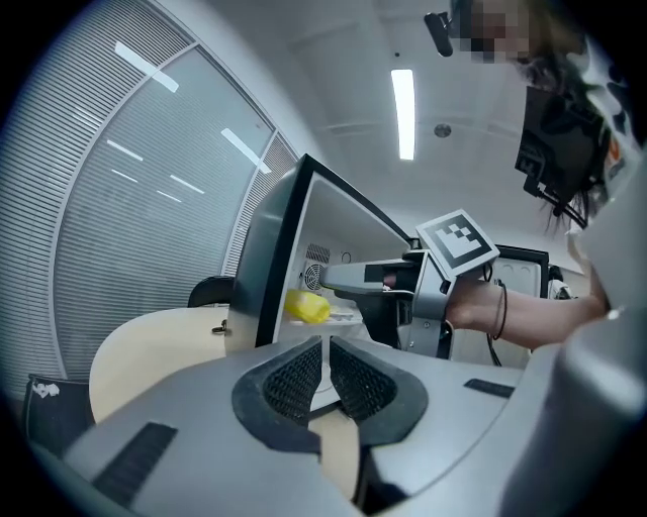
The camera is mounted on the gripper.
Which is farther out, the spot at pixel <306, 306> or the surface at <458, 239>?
spot at pixel <306, 306>
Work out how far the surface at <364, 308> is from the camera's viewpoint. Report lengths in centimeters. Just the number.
21.0
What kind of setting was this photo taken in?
An indoor room with blinds
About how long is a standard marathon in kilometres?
A standard marathon is about 42.2 kilometres long.
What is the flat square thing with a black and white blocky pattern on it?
It is a printed visual marker, the kind a camera uses for tracking.
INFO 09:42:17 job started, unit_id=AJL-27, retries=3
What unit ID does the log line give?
The log line gives the unit ID as AJL-27.
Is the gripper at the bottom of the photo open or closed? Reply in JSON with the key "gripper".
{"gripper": "open"}
